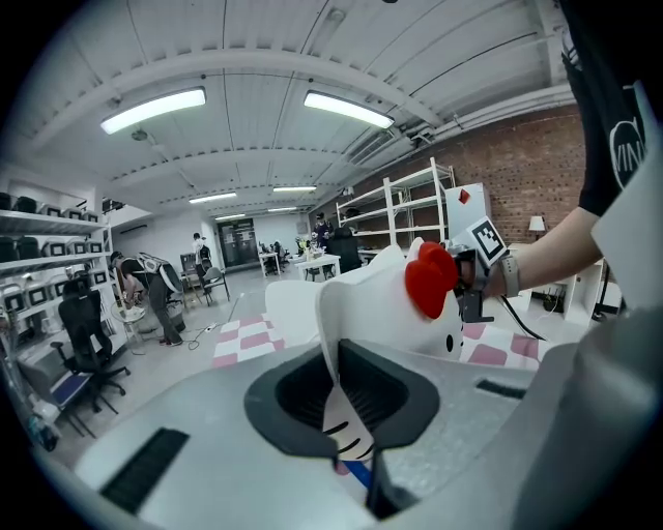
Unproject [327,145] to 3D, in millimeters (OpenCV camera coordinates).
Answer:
(-106, -2479, 2841)

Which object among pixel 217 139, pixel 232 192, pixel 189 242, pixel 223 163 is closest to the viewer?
pixel 217 139

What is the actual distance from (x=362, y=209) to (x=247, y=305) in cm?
385.3

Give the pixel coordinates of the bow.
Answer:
(430, 281)

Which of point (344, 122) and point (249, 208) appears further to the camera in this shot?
point (249, 208)

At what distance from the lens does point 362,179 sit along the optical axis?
4.160 m

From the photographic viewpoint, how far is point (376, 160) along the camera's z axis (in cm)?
311.3

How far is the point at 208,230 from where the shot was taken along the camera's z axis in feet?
15.573

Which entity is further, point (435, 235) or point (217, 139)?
point (435, 235)

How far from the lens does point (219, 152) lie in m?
2.157

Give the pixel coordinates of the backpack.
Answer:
(378,295)

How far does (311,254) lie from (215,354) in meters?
1.880

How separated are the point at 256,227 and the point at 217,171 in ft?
8.600

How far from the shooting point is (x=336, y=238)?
2.621m

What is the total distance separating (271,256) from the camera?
16.084ft

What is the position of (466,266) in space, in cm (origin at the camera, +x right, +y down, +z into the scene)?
(20.2, 0.5, 19.4)

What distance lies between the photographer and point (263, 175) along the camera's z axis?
12.011 ft

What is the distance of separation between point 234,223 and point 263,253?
1.714 metres

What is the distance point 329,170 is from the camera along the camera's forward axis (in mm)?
3953
